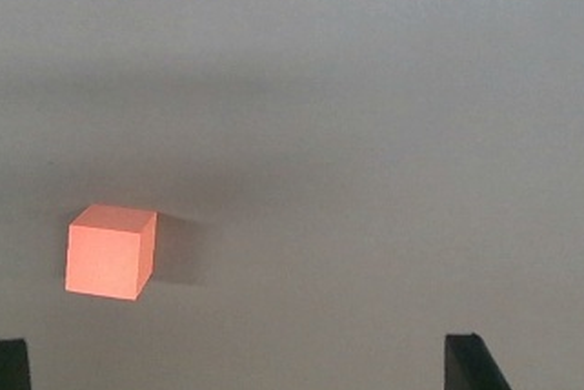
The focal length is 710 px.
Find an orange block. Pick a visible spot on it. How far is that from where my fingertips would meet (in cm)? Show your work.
Where the fingertips would meet: pixel (238, 349), depth ≈ 16.4 cm
Orange block: pixel (113, 252), depth ≈ 59.3 cm
Ahead = object depth - fingertip depth = 59.3 - 16.4 = 42.9 cm
Right of the fingertips ≈ -13.3 cm
Down from the fingertips ≈ 7.5 cm
Total distance = √(ahead² + right² + down²) = √(42.9² + (-13.3)² + 7.5²) = 45.5 cm
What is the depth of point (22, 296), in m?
0.670
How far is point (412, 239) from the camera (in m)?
0.638
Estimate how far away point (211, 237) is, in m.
0.649
